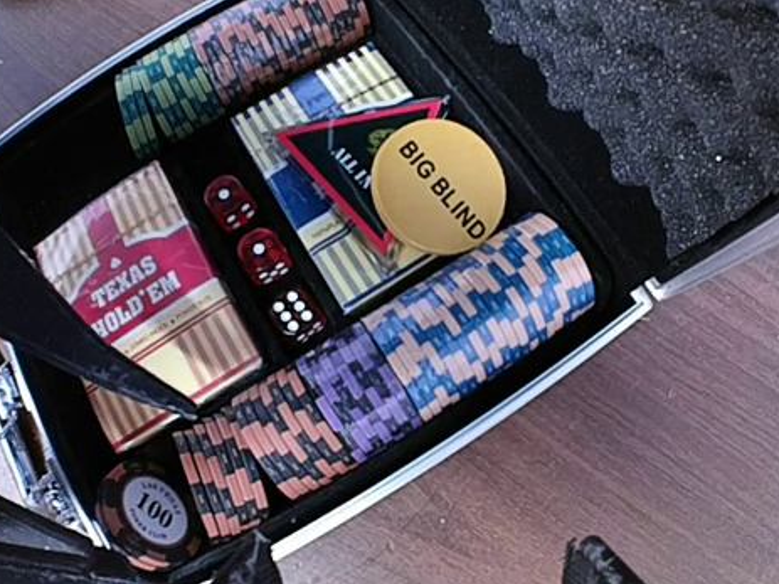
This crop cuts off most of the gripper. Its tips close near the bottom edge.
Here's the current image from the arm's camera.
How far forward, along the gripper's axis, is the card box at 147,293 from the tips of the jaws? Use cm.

Roughly 10.5 cm ahead of the tips.

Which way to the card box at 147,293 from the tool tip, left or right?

Left, no doubt.

